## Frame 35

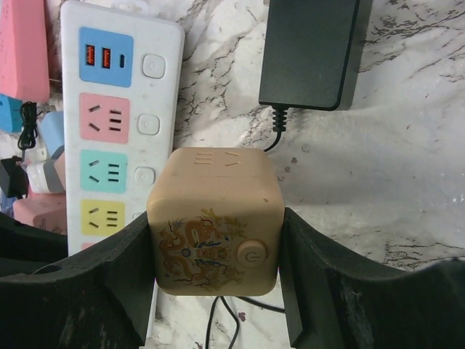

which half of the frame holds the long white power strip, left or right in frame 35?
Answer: Left.
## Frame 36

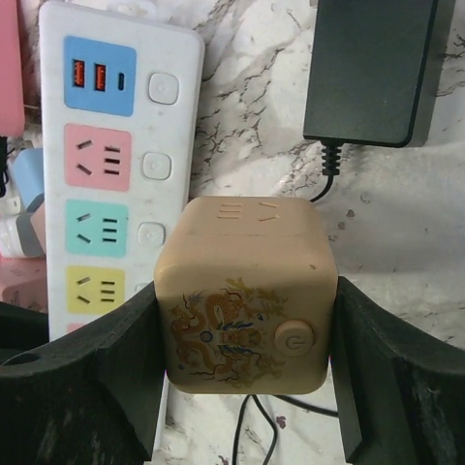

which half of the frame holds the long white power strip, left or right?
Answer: Left.
